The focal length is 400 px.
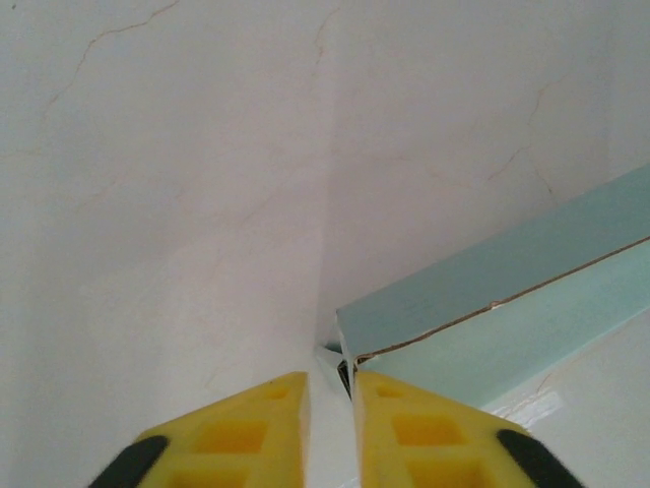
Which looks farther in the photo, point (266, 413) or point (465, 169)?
point (465, 169)

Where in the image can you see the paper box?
[488, 305]

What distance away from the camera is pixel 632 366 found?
0.840ft

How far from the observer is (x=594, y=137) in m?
0.29

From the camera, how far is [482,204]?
271 mm

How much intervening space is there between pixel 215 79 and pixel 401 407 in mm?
265

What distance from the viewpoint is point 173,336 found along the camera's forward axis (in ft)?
0.78

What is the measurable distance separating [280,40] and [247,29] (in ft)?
0.08

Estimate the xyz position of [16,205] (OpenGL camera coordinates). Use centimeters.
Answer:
(-19.4, 2.4, -24.8)

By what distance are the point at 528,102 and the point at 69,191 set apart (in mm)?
323

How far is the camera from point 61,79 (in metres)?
0.27

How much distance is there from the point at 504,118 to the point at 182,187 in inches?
9.07

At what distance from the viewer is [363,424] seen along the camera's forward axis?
0.245 ft

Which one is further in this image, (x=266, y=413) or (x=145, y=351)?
(x=145, y=351)

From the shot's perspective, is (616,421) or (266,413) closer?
(266,413)

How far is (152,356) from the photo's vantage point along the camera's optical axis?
23.6 cm

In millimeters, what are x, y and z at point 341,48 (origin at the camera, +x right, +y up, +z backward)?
(12, 142, -289)

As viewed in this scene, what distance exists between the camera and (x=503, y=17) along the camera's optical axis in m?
0.31
